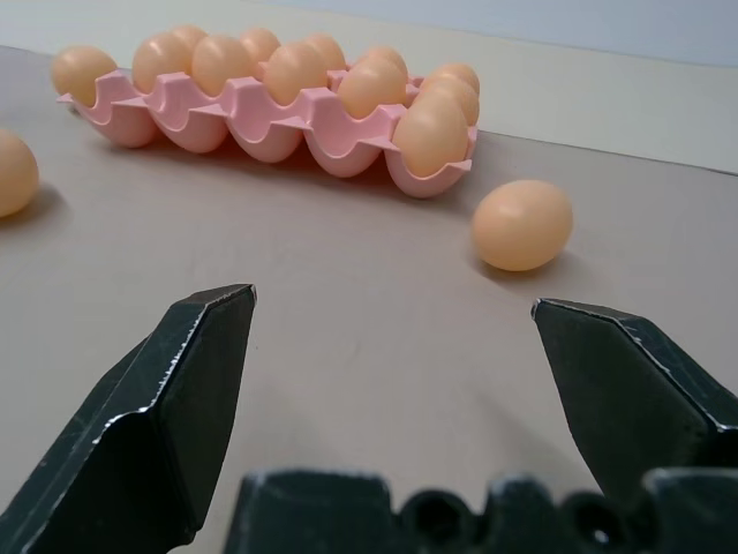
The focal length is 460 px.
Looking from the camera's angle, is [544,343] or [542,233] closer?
[544,343]

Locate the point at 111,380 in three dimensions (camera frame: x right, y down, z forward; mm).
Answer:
(-34, 14, 60)

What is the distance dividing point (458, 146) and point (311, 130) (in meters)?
0.076

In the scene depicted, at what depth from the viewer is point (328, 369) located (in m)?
0.155

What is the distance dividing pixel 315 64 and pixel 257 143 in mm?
84

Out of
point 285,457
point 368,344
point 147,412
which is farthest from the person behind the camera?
point 368,344

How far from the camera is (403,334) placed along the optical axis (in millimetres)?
171

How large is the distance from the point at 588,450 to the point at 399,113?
0.677ft

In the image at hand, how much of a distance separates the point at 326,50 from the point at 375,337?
225 millimetres

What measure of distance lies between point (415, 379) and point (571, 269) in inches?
3.98

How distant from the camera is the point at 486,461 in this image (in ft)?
0.423

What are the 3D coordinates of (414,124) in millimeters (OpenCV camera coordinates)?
(26, -77, 234)

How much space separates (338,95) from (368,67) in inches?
1.08

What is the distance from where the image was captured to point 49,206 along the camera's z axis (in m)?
0.227

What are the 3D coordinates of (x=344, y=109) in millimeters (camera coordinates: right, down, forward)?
(-11, -94, 257)

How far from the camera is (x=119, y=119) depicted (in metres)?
0.261

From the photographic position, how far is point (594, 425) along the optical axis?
80mm

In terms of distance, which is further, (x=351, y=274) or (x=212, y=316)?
(x=351, y=274)

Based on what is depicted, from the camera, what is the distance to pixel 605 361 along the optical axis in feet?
0.250

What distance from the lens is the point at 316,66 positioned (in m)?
0.291

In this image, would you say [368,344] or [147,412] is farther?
[368,344]

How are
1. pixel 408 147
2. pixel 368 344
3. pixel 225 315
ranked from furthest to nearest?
1. pixel 408 147
2. pixel 368 344
3. pixel 225 315

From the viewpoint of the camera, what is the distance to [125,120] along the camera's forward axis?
26.3 centimetres
